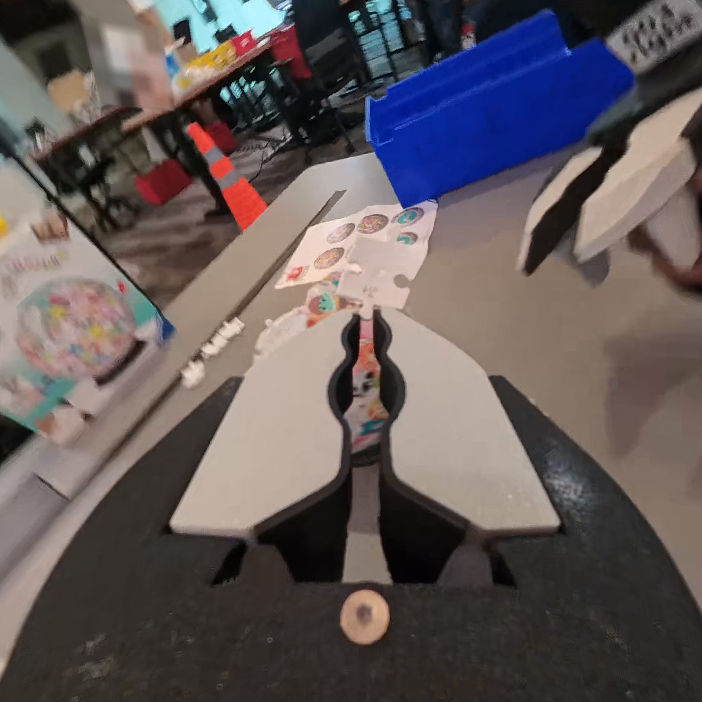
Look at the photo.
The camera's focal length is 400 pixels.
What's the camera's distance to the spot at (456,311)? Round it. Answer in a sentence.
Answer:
In camera coordinates, the spot at (456,311) has a depth of 36 centimetres.
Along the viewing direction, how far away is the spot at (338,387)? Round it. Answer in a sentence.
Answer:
The spot at (338,387) appears at a camera distance of 10 centimetres.
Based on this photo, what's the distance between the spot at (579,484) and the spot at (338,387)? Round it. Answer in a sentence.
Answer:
The Euclidean distance from the spot at (579,484) to the spot at (338,387) measures 5 centimetres.
